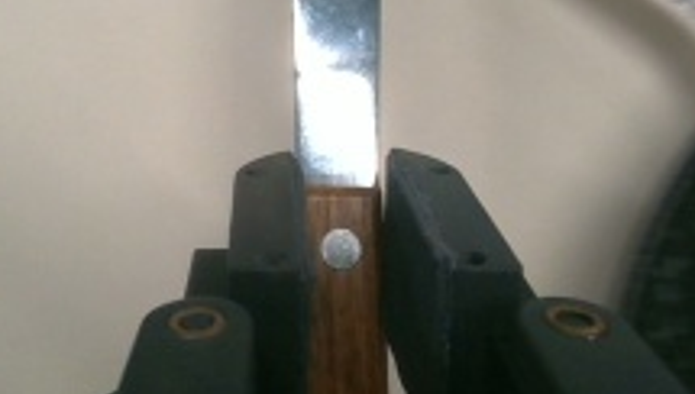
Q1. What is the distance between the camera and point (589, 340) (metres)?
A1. Approx. 0.071 m.

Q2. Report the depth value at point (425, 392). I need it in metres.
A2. Approx. 0.083 m.

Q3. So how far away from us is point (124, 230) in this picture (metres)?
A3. Approx. 0.154 m.

